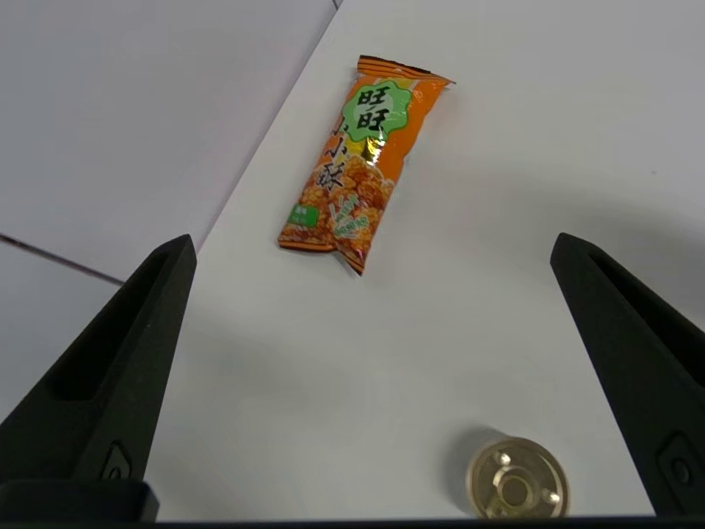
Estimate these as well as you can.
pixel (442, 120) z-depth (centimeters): 46.9
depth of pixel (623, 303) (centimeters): 9.4
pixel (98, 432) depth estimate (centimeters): 6.8
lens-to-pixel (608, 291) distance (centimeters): 9.9
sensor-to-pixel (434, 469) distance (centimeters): 37.0
